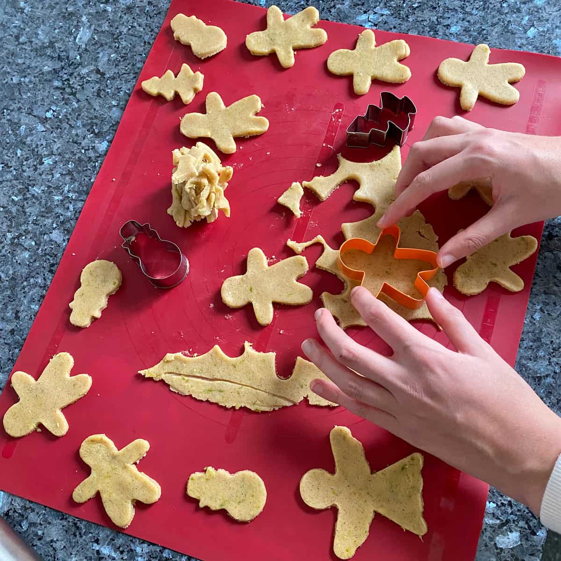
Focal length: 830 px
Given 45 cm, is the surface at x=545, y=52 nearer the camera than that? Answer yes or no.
No.
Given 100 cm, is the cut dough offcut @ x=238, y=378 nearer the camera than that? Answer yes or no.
Yes.
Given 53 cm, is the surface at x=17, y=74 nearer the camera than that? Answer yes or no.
No.
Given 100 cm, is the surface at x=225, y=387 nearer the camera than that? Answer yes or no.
Yes.
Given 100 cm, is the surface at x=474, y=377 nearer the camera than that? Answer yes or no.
Yes.
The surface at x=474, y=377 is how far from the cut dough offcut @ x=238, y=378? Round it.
Roughly 19 cm.
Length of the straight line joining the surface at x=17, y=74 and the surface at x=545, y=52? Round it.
Just about 49 cm.
